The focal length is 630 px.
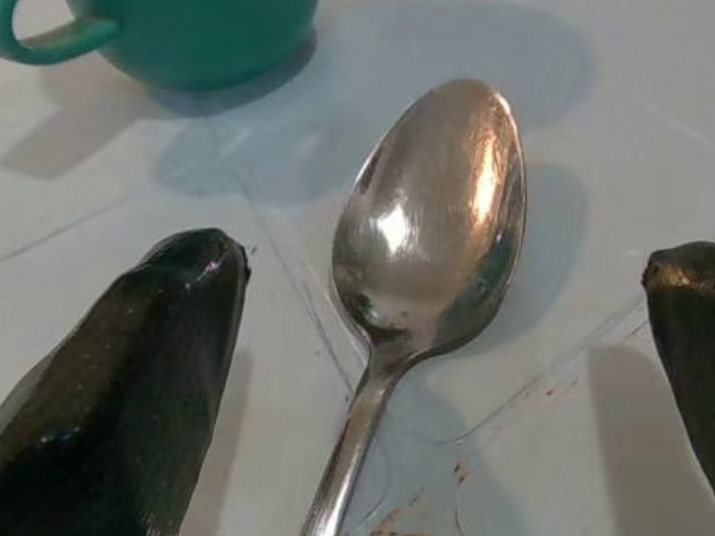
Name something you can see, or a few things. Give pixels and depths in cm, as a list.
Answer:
- metal spoon [435, 214]: 12.5 cm

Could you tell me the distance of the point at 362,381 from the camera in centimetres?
12.6

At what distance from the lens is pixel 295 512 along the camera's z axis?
11.1 cm

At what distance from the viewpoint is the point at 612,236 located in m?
0.14

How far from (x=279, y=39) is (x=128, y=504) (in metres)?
0.14

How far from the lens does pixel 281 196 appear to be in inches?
6.41

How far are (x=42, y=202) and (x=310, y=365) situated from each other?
9.5 centimetres

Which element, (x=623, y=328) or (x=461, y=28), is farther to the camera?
(x=461, y=28)

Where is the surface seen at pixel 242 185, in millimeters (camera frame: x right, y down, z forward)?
(-31, -22, 167)

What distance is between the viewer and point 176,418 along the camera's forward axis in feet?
0.25

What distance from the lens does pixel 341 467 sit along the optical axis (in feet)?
0.38

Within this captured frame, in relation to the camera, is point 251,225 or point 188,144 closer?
point 251,225

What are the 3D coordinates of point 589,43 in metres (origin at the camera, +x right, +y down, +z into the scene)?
(0.075, -0.072, 0.194)

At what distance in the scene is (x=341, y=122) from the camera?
180mm

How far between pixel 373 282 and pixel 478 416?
33 mm

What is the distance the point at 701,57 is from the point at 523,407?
0.437ft

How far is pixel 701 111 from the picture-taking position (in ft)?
0.55

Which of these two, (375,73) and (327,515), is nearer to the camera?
(327,515)
